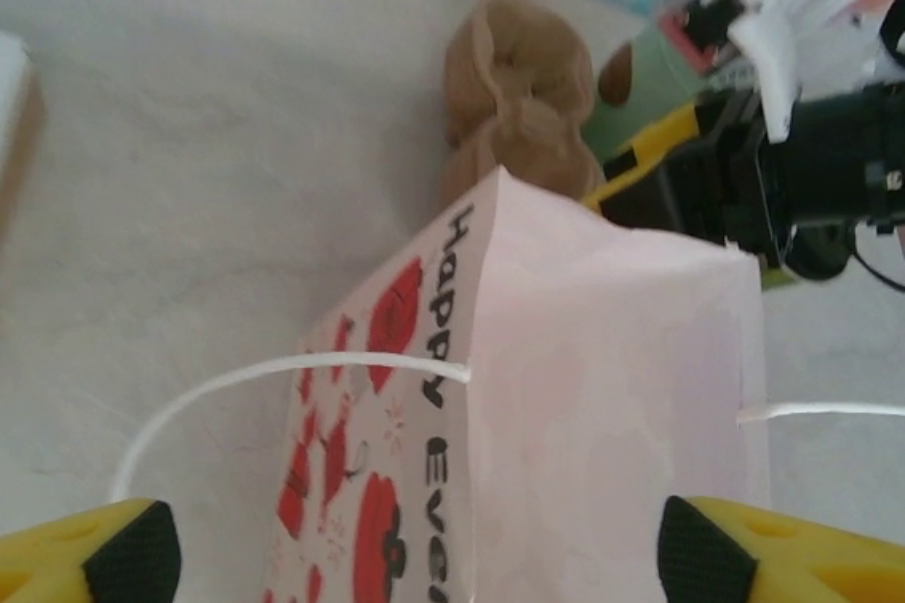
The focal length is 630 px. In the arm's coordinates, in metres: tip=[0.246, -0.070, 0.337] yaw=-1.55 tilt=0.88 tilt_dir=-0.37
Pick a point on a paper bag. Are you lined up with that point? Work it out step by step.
Paper bag: pixel (466, 527)
Where the gripper would land if it went straight down: (192, 518)
Error right in the image: about 0.043 m
Error up in the image: about -0.002 m
Image right, in the arm's axes = (cos(yaw), sin(yaw)) = (cos(-1.55), sin(-1.55)) = (0.021, -1.000)
Image up, in the arm's axes = (-sin(yaw), cos(yaw)) = (1.000, 0.021)
Move = error right * image right + error up * image up = 0.043 * (0.021, -1.000) + (-0.002) * (1.000, 0.021) = (-0.001, -0.043) m
New position = tip + move = (0.246, -0.070) + (-0.001, -0.043) = (0.245, -0.113) m
Distance to move = sqrt((-0.001)^2 + (-0.043)^2) = 0.043 m
Lined up (within 0.02 m)? 0.043 >= 0.02, so no
